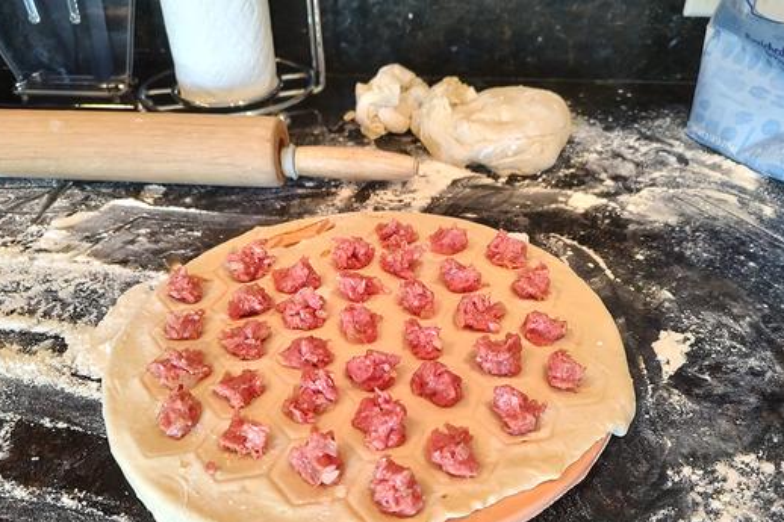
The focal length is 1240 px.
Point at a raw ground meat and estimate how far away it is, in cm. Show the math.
Position in the image: (380, 421)
Opposite edges: (373, 394), (389, 448)
Size in pixels = √((389 - 373)² + (448 - 394)²) = 56 px
True size ≈ 3.0 cm
Distance from the camera = focal length · true size / size in pixels = 1240 · 3.0 / 56 = 66.4 cm
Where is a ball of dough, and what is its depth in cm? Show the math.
Position in the image: (494, 126)
Opposite edges: (412, 118), (569, 133)
Size in pixels = √((569 - 412)² + (133 - 118)²) = 158 px
True size ≈ 11.7 cm
Distance from the camera = focal length · true size / size in pixels = 1240 · 11.7 / 158 = 91.8 cm
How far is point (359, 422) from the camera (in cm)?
66.7
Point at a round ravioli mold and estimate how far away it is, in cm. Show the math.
Position in the image: (344, 512)
Opposite edges: (112, 448), (625, 375)
Size in pixels = √((625 - 112)² + (448 - 375)²) = 518 px
True size ≈ 27.5 cm
Distance from the camera = focal length · true size / size in pixels = 1240 · 27.5 / 518 = 65.8 cm
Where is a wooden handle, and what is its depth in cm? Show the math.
Position in the image: (353, 164)
Opposite edges: (295, 159), (415, 167)
Size in pixels = √((415 - 295)² + (167 - 159)²) = 120 px
True size ≈ 8.6 cm
Distance from the camera = focal length · true size / size in pixels = 1240 · 8.6 / 120 = 88.9 cm
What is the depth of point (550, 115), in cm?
91.5
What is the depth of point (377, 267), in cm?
78.4
